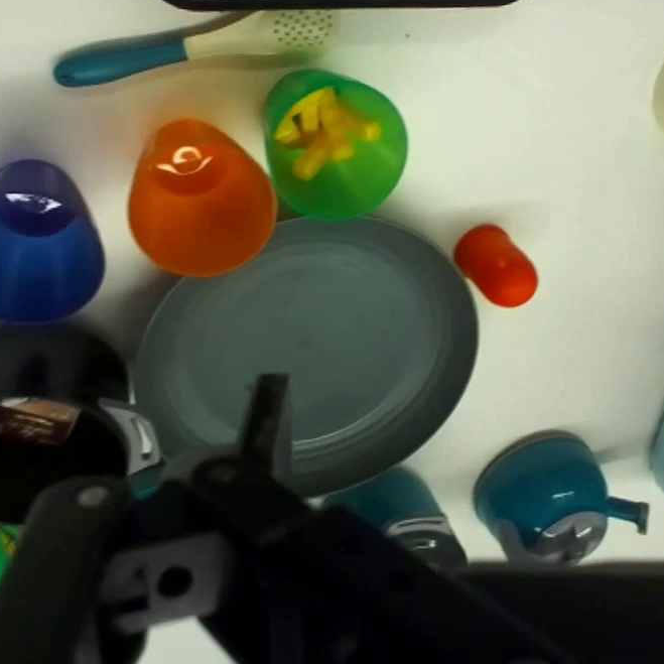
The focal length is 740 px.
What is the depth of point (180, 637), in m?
0.70
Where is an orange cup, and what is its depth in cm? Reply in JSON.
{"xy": [202, 210], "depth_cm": 45.9}
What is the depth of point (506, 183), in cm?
52.9
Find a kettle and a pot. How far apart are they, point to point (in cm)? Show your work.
Kettle: pixel (547, 497), depth ≈ 63.4 cm
Pot: pixel (43, 362), depth ≈ 43.7 cm
Difference in the image plane ≈ 37.6 cm
Depth difference = 63.4 - 43.7 = 19.7 cm
Straight-line distance = sqrt(difference in the image plane^2 + depth difference^2) = sqrt(37.6^2 + 19.7^2) = 42.4 cm
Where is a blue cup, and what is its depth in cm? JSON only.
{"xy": [23, 256], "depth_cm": 43.6}
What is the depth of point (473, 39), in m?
0.47
